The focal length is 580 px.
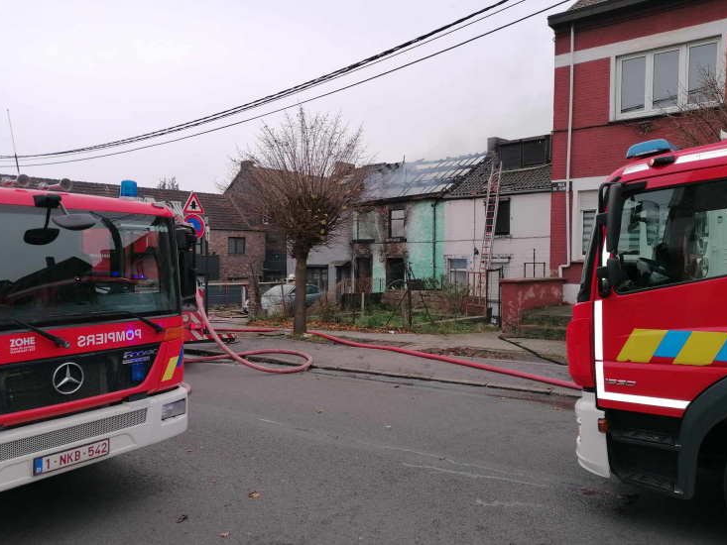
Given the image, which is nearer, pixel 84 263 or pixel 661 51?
pixel 84 263

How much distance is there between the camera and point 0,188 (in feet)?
13.6

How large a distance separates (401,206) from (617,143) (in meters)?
14.7

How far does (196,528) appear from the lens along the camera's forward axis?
409 cm

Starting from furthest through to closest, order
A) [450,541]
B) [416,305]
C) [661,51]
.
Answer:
[416,305] → [661,51] → [450,541]

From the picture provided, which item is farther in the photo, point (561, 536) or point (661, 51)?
point (661, 51)

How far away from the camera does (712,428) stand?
354 centimetres

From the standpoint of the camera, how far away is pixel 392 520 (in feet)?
13.6

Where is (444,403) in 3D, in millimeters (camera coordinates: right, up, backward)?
(1091, -1760, -7710)

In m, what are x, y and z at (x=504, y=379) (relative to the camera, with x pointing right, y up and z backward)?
(2.20, -1.67, -8.98)

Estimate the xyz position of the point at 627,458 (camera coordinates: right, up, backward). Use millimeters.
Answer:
(1790, -1261, -3879)

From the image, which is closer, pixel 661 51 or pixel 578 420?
pixel 578 420

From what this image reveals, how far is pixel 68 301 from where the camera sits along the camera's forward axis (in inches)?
169

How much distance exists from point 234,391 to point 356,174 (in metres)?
7.14

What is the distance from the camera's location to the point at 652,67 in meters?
13.3

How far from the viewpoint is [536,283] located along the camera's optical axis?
1404 centimetres

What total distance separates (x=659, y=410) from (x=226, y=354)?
944 centimetres

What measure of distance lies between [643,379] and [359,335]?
10.5 m

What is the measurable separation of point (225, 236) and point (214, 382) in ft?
97.0

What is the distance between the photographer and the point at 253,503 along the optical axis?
4.47 meters

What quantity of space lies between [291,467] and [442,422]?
218 cm

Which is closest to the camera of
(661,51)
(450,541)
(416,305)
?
(450,541)

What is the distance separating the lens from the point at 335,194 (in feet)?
45.2
